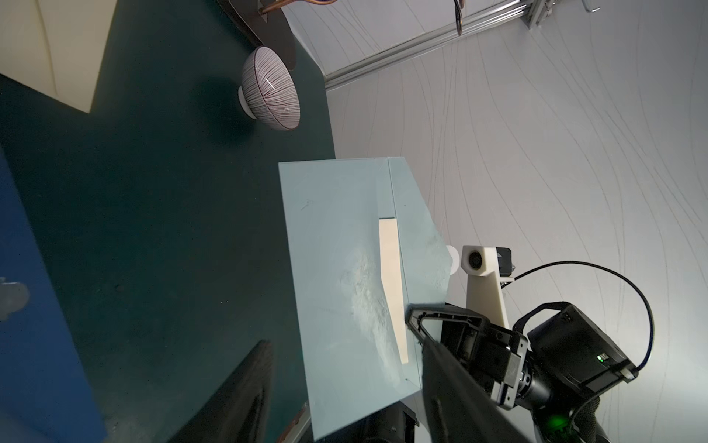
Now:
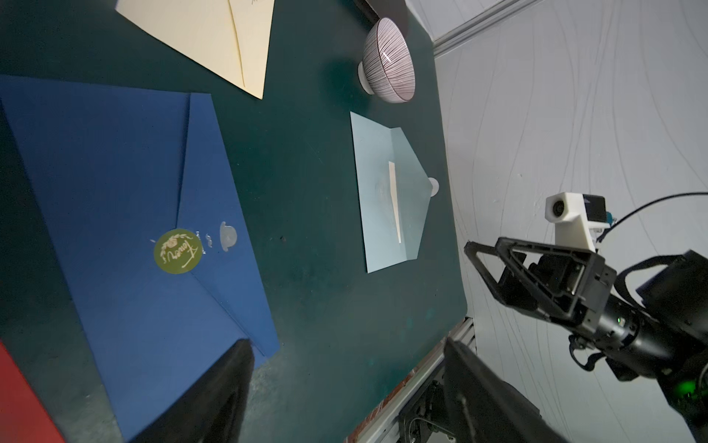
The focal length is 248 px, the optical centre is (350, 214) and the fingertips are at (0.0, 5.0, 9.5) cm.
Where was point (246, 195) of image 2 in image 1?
[53, 236]
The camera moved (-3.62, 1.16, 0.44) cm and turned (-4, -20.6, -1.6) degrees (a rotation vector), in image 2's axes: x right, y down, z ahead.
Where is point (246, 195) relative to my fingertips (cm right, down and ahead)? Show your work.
In image 1: (53, 236)
Lens distortion: small
With the camera's turn undone = (53, 236) rotated by (4, 20.6, 1.6) degrees = (210, 210)
Parallax in x = 210 − 246 = -36 px
Pixels from centre = 210 − 350 = -140 px
Depth = (focal length × move right − pixels from centre × move ahead) / parallax = (248 × (-3.62) − (-140) × 0.44) / (-36) = (-897.76 − (-61.6)) / (-36) = -836.16 / (-36) = 23.2 cm
Right of the camera = (x − centre x) × depth / focal length = (246 − 350) × 23.2 / 248 = -9.7 cm
Down from the camera = (y − centre y) × depth / focal length = (195 − 214) × 23.2 / 248 = -1.8 cm
Offset = (right, down, depth) − fingertips = (-9.7, -1.8, 23.2) − (0.0, 5.0, 9.5) = (-9.7, -6.8, 13.7) cm
Between the fingers? no
